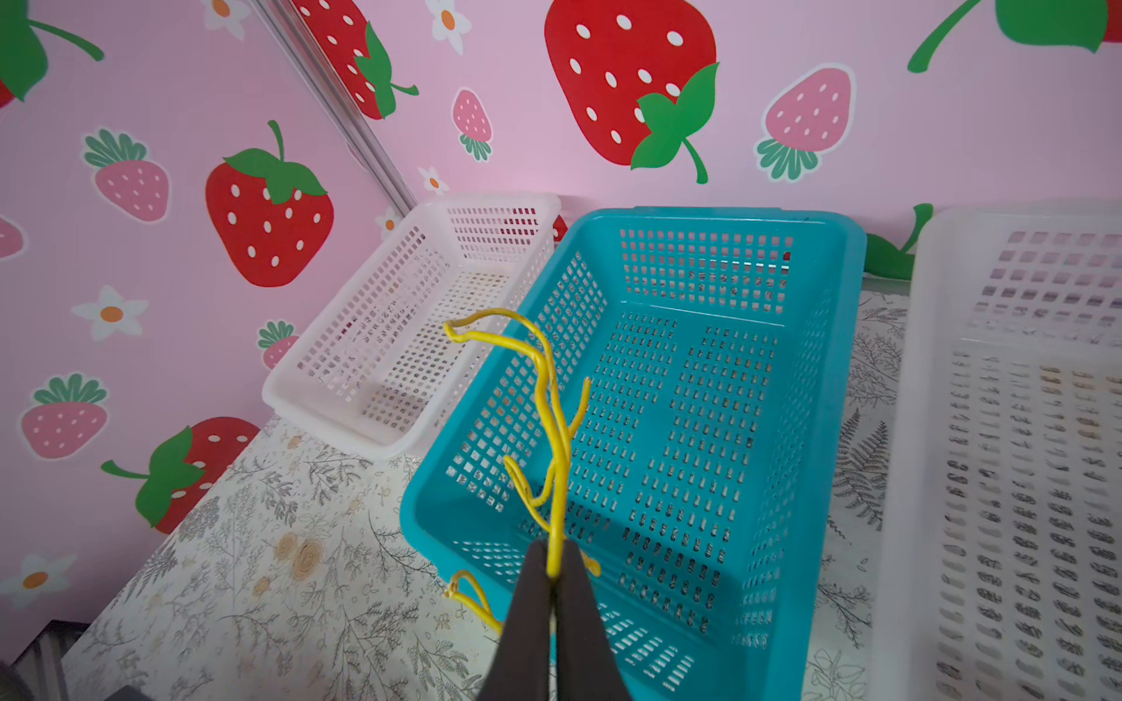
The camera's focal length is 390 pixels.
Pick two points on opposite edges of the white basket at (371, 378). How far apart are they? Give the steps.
Physical size: about 35.3 cm
Opposite edges: (329, 442), (486, 195)
Size in the image = sqrt((486 - 329)^2 + (442 - 195)^2) = 293 px
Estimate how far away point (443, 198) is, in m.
0.588
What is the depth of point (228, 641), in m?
0.400
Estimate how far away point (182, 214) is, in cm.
51.9
